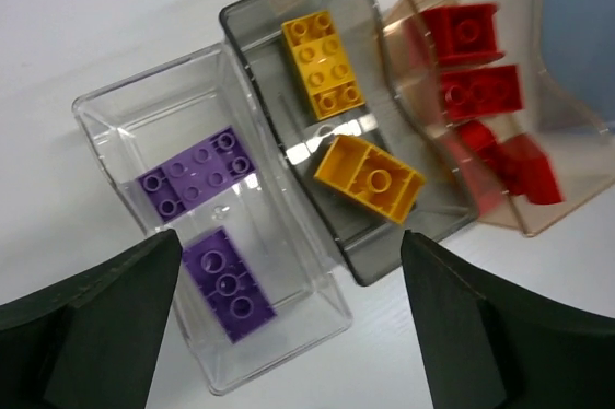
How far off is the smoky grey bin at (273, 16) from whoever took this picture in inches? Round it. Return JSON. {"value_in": 10}
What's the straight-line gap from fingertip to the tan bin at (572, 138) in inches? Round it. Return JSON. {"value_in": 10}
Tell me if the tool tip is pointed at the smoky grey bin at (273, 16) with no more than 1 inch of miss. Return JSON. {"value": true}
